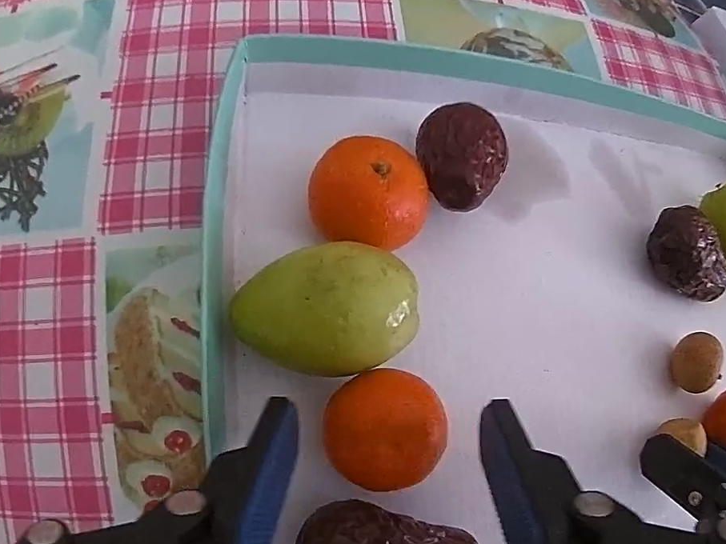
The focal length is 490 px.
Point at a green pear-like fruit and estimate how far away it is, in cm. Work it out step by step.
Pixel: (333, 310)
Endpoints: (230, 314), (416, 305)
Apparent span = sqrt((416 - 230)^2 + (314 - 305)^2) = 186 px
Actual span ≈ 5.0 cm
Distance from the camera = focal length * actual span / apparent span = 490 * 5.0 / 186 = 13.2 cm
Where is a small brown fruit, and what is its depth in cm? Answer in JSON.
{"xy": [697, 358], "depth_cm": 17.0}
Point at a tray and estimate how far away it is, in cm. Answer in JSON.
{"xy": [542, 303], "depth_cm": 17.8}
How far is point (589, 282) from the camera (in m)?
0.187
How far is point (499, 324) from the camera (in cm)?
17.1
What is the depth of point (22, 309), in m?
0.132
